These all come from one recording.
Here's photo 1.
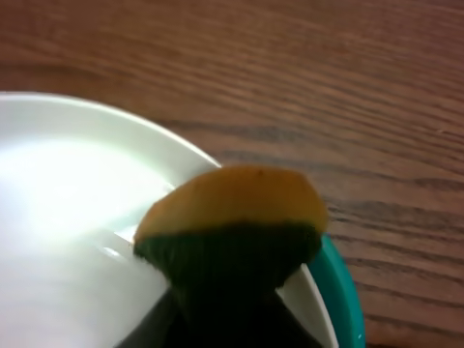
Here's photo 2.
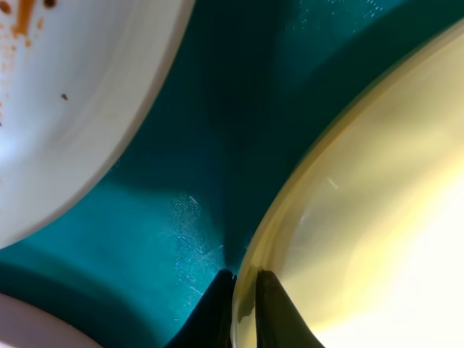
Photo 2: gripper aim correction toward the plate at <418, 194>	right 4.8 centimeters, up 3.0 centimeters
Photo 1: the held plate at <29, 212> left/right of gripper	left
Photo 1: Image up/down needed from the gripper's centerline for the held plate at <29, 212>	up
